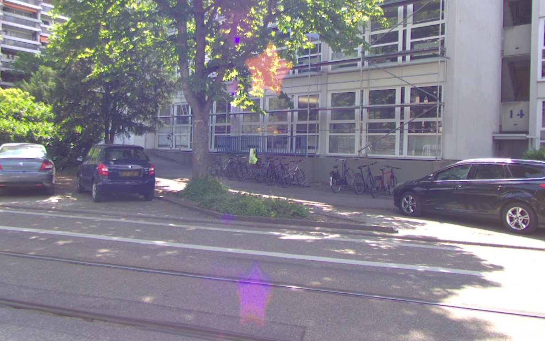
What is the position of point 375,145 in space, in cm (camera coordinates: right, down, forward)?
(444, -108, 1963)

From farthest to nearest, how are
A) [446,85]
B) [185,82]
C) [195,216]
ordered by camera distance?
[446,85]
[185,82]
[195,216]

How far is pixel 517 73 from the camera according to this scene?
26.2 metres

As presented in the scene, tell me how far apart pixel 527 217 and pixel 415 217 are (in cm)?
230

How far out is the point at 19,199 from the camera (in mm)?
10825

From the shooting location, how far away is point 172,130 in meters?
27.6

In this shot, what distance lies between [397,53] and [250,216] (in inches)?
471

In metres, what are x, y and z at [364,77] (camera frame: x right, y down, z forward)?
(3.98, -3.91, 19.40)

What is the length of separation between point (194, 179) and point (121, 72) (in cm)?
522

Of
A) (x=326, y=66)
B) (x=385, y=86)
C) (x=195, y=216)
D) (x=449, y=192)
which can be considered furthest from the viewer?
(x=326, y=66)

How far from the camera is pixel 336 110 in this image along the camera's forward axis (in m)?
21.0

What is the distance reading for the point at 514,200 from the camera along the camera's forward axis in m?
9.67

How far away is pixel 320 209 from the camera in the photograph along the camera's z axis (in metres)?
11.4

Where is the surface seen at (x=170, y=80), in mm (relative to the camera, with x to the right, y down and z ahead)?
(-4121, -3459, 17137)

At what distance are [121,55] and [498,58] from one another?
1785 cm

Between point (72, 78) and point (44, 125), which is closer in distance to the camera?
point (72, 78)

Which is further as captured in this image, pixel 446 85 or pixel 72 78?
pixel 446 85

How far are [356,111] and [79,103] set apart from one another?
38.7ft

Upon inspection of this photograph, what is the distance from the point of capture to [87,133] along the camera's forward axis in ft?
56.7

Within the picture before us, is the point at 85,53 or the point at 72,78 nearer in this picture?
the point at 85,53

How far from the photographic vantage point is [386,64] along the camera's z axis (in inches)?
745

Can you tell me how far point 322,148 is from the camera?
68.1ft

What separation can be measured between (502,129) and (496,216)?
51.1 feet
